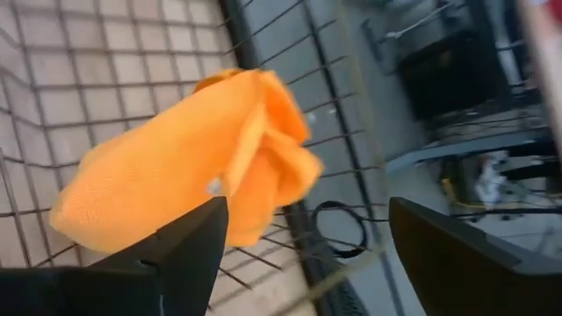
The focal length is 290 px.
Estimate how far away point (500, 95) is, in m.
1.901
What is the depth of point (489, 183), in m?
2.600
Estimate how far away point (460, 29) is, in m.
1.965
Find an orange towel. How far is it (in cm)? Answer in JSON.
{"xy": [223, 140], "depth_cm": 17.8}
